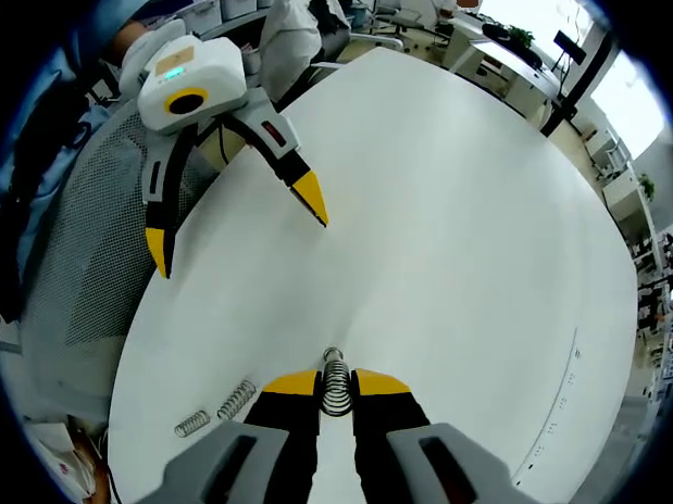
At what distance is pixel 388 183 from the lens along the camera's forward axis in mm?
251

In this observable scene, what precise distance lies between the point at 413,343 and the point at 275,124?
227mm

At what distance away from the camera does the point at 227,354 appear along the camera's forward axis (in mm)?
187

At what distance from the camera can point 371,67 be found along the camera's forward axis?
0.345 meters

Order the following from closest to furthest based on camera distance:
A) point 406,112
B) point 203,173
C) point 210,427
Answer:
point 210,427
point 203,173
point 406,112

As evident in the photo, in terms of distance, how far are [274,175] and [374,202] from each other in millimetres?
118

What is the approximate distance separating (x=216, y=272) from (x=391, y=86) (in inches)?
15.77

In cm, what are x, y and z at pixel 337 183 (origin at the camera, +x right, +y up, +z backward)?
(0.1, 7.7, -24.8)

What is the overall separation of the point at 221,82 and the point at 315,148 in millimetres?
178

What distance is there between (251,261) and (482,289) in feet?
0.811

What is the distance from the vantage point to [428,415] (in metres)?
0.173

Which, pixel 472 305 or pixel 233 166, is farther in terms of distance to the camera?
pixel 233 166

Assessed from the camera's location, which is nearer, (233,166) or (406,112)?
(233,166)

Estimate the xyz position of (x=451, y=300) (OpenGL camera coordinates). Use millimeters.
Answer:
(118, -49, -211)

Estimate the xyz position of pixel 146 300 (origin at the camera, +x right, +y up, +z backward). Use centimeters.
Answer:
(-22.4, -5.3, -19.7)

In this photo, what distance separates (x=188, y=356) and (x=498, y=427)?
0.366 m

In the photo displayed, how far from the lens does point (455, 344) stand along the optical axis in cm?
19.7

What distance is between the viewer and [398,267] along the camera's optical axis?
8.65 inches

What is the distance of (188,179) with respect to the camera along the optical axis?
9.03 inches

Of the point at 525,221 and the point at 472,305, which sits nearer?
the point at 472,305

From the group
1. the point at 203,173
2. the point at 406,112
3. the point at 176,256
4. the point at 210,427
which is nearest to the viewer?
the point at 210,427

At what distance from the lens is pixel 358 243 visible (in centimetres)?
22.6

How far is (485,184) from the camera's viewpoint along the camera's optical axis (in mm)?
261
